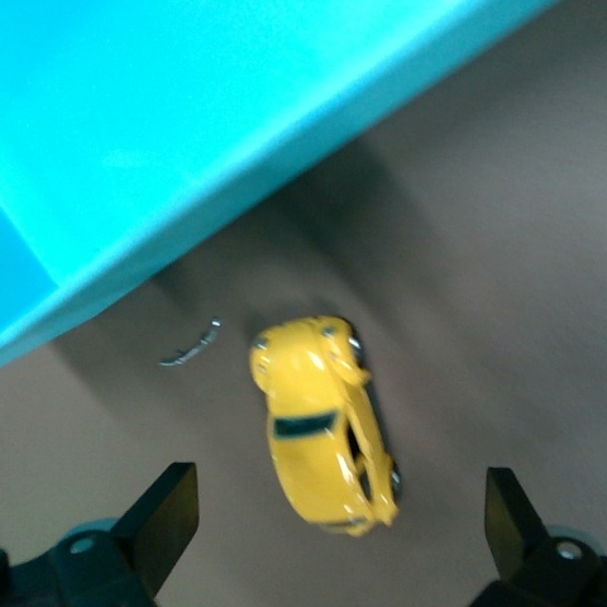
Q1. What's the forward offset of the yellow beetle car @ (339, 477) from the fingertips along the tool axis?
a. 1.7 inches
b. 1.0 inches
c. 0.6 inches
A1. a

